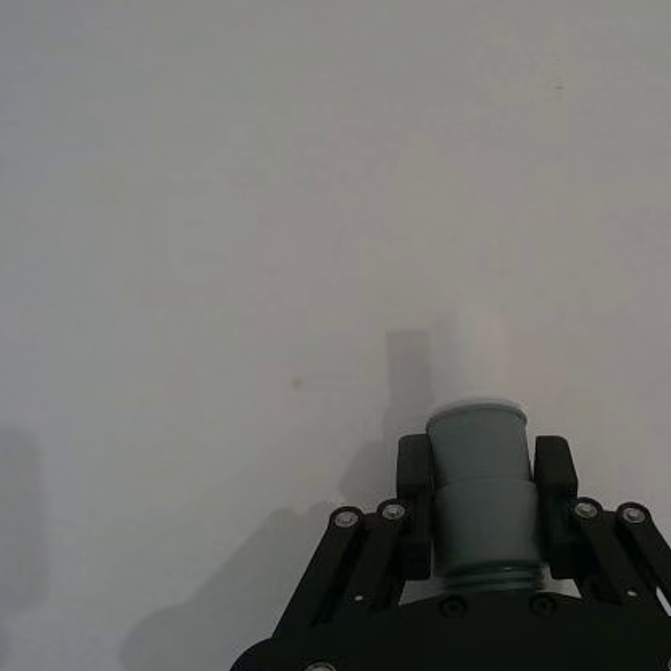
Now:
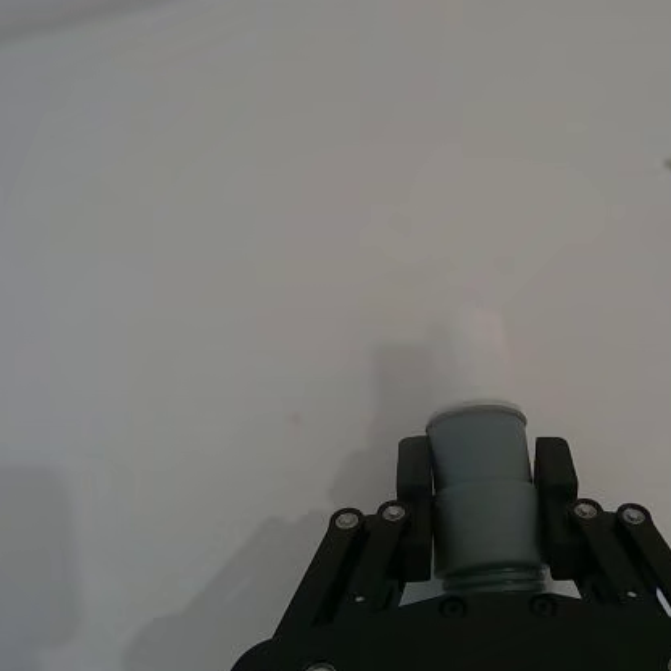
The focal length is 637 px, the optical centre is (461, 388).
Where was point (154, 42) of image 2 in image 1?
out of view
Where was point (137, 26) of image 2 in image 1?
out of view
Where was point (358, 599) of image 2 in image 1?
on the gripper
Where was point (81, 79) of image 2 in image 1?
out of view
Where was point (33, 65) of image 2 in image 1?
out of view
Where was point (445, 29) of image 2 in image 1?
out of view
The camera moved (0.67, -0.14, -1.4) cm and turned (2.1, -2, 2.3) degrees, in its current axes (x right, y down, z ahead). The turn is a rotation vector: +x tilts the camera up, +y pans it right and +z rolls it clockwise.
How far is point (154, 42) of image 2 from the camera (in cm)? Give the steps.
Match in image 1: out of view, so can't triangulate
Depth ≈ 21.1 cm
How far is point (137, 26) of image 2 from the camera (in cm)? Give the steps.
Match in image 1: out of view, so can't triangulate
Depth ≈ 21.4 cm
